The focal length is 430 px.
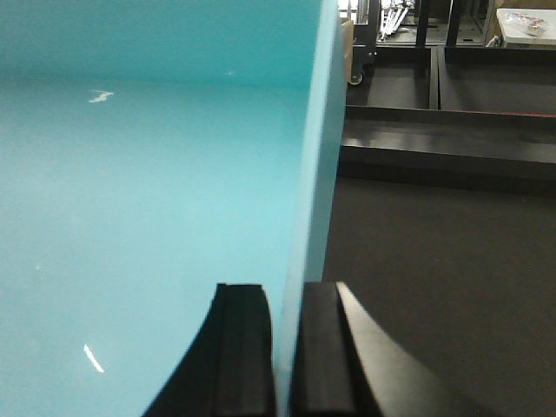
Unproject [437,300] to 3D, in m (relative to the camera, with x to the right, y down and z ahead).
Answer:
(0.237, 0.154, 0.631)

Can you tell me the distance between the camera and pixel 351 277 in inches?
27.18

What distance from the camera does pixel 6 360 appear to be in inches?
7.51

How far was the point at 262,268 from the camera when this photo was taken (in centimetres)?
19.9

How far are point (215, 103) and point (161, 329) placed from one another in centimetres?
12.4

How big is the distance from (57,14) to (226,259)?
0.527ft

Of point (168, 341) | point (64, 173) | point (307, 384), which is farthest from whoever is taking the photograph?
point (64, 173)

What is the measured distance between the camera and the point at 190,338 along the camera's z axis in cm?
18.9

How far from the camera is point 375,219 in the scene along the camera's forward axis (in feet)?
2.605

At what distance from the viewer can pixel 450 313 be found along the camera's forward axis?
606 millimetres

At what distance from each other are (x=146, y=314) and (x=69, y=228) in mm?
64

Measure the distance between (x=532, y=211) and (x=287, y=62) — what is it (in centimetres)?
72.0

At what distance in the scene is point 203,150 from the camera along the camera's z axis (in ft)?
0.753

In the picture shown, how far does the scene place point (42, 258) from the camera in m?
0.216

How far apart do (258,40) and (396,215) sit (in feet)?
2.106

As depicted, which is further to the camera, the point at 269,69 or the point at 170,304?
the point at 269,69

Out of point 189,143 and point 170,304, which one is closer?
point 170,304

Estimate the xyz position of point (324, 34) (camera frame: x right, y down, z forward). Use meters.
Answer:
(0.016, -0.054, 0.144)

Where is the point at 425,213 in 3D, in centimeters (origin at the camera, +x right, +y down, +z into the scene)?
(27.7, 3.3, 79.8)

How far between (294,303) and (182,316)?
0.107m

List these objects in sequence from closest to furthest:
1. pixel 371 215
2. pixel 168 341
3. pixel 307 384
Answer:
pixel 307 384 < pixel 168 341 < pixel 371 215

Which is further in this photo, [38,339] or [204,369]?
[38,339]

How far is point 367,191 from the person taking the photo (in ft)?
2.802
